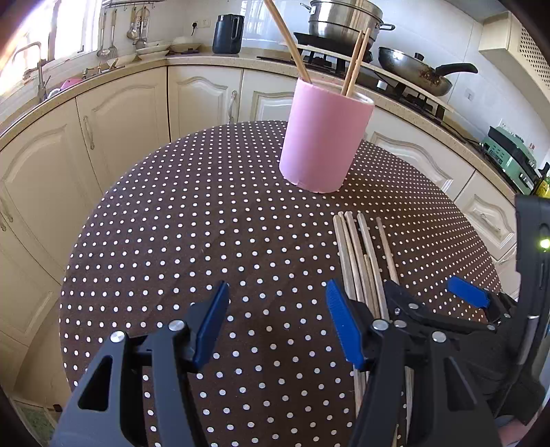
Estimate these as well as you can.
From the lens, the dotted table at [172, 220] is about 168 millimetres away.
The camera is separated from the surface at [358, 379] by 108 millimetres.
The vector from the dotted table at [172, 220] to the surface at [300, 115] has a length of 151 millimetres.
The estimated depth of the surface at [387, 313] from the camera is 141 millimetres.
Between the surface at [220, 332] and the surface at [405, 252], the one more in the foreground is the surface at [220, 332].
